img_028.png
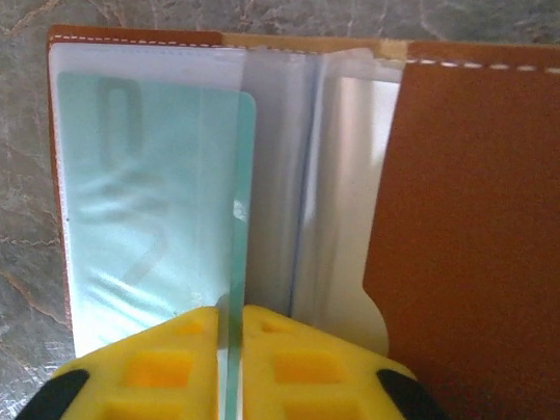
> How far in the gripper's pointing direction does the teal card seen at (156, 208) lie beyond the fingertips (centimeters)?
I'd say 1.1 centimetres.
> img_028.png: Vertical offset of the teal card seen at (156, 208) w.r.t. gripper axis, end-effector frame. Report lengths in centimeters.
A correction of 2.5 centimetres up.
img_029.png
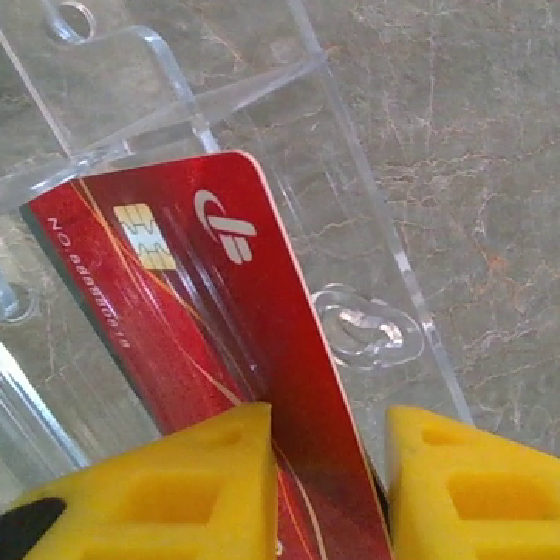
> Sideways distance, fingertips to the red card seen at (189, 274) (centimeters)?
Roughly 2.2 centimetres left for the red card seen at (189, 274).
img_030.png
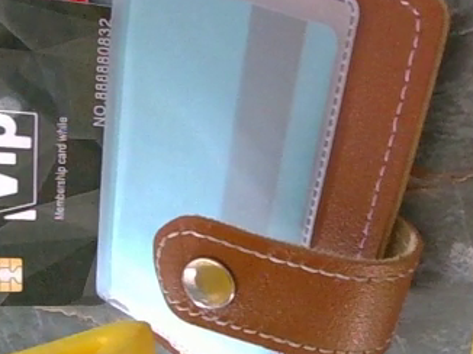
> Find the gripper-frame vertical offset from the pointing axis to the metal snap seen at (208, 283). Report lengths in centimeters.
Offset is 0.7 centimetres up.
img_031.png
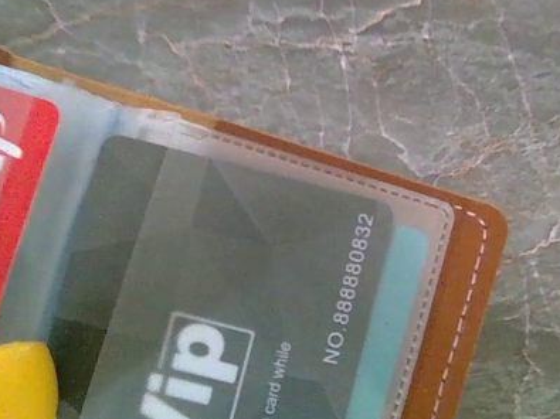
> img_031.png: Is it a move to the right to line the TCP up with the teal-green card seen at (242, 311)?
Nope.
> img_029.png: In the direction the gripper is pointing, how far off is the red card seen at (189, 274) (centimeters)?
0.7 centimetres or so.
